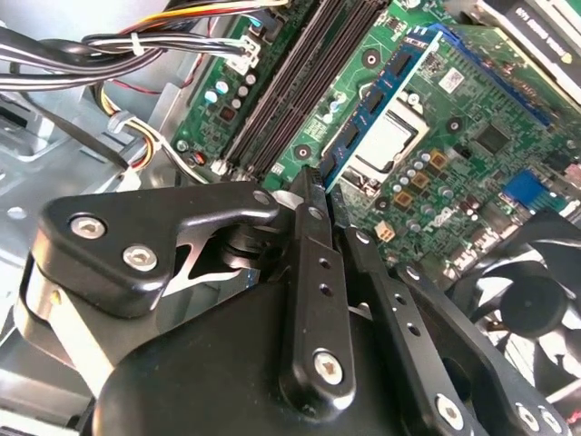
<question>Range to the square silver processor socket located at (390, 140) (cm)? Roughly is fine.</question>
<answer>24 centimeters</answer>
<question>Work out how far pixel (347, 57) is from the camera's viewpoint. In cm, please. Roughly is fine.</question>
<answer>22 centimeters</answer>
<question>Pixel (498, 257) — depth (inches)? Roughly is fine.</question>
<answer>9 inches</answer>
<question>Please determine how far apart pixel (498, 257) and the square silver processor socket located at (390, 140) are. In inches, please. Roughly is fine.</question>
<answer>4 inches</answer>
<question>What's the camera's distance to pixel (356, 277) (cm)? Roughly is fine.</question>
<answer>11 centimeters</answer>
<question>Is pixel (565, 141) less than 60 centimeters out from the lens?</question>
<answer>yes</answer>
